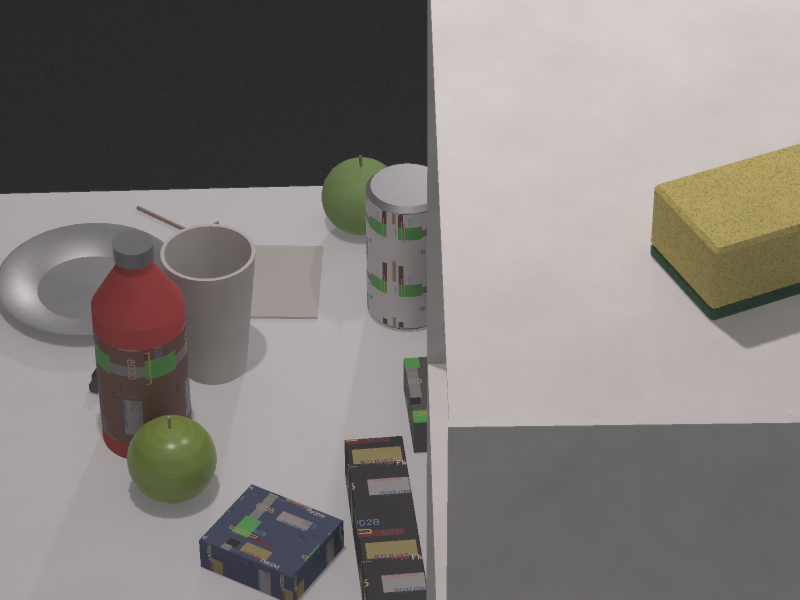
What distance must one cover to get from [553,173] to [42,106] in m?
2.833

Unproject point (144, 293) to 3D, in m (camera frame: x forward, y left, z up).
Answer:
(2.015, 0.186, 0.005)

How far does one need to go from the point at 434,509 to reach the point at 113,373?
1.656 feet

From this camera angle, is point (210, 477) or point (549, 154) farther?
point (210, 477)

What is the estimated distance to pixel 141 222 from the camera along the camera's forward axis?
233.6cm

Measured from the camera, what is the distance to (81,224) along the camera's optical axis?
2310 millimetres

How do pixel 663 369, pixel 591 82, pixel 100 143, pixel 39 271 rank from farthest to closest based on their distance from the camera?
pixel 100 143 > pixel 39 271 > pixel 591 82 > pixel 663 369

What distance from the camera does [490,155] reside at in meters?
1.374

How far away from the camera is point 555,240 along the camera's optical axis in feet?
4.323

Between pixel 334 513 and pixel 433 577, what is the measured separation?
23.7cm

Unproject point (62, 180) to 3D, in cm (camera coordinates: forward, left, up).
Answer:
(396.8, 48.5, 17.2)

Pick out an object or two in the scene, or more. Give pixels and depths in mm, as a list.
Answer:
- bottle (138, 343): 2024 mm
- box (271, 543): 1982 mm

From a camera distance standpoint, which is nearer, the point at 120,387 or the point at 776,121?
the point at 776,121

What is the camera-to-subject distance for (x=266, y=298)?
2249mm

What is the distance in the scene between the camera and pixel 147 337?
6.635 ft

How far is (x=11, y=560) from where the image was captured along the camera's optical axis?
2.009 metres

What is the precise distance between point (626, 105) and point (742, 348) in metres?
0.201

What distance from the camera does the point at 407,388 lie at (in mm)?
2121
